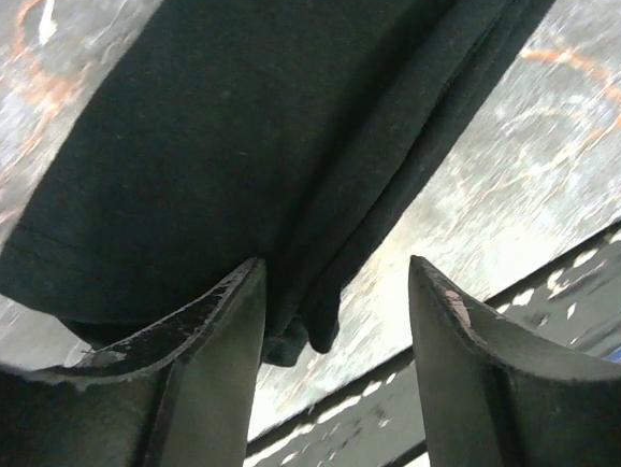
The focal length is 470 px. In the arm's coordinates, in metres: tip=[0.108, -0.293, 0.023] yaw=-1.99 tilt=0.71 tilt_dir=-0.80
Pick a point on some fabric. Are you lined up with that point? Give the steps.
Fabric: at (285, 103)
Spot straight below the gripper: (326, 257)
Offset right in the image ~ -0.013 m
Offset up in the image ~ 0.051 m
Image right, in the arm's axes = (cos(yaw), sin(yaw)) = (cos(-1.99), sin(-1.99)) = (-0.407, -0.913)
Image up, in the arm's axes = (-sin(yaw), cos(yaw)) = (0.913, -0.407)
Move = offset right * image right + offset up * image up = -0.013 * (-0.407, -0.913) + 0.051 * (0.913, -0.407) = (0.052, -0.009) m
New position = tip + move = (0.108, -0.293) + (0.052, -0.009) = (0.160, -0.302) m
Length of the move = sqrt(0.052**2 + (-0.009)**2) = 0.053 m
Lined up (within 0.02 m)? 0.053 >= 0.02, so no
